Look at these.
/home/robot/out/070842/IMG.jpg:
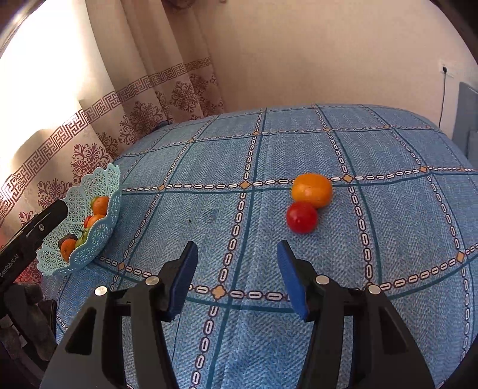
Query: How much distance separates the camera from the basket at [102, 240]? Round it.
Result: 17cm
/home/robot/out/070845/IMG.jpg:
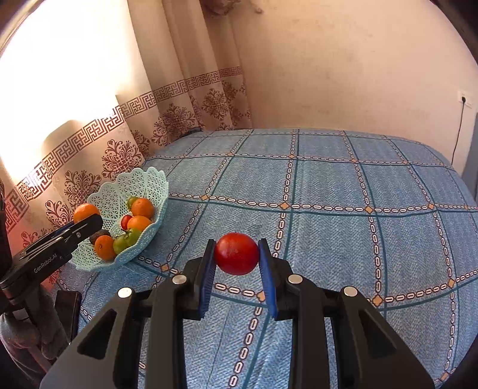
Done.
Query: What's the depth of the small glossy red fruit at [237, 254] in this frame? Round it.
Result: 11cm
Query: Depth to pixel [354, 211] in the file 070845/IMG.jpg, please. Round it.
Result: 22cm
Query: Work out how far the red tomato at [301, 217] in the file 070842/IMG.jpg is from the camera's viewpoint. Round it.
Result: 15cm
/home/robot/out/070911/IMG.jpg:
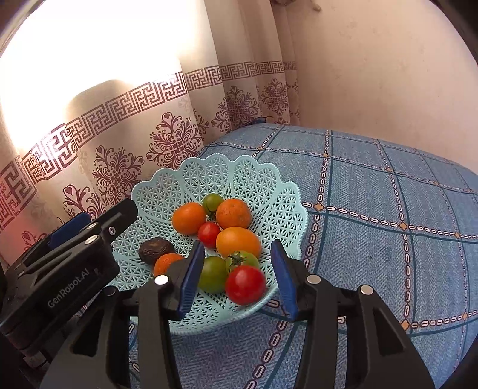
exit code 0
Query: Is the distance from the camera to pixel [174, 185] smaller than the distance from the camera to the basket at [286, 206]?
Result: no
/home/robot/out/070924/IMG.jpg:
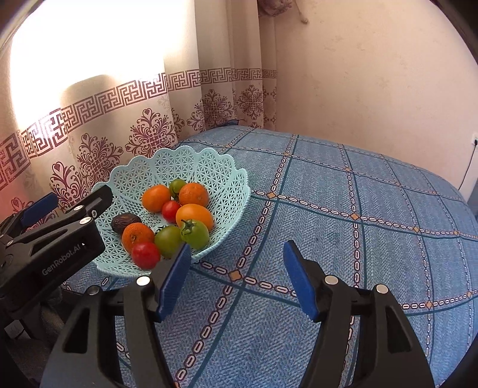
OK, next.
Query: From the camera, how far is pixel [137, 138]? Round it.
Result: 34cm
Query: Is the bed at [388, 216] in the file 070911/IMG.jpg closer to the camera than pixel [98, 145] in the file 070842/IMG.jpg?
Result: yes
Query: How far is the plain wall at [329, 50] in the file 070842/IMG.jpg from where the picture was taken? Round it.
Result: 62cm
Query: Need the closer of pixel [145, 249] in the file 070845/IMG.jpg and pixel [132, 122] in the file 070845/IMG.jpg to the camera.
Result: pixel [145, 249] in the file 070845/IMG.jpg
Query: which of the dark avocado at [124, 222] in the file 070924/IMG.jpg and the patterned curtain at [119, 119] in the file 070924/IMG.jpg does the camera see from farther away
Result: the patterned curtain
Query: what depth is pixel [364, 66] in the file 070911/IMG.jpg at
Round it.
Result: 58cm
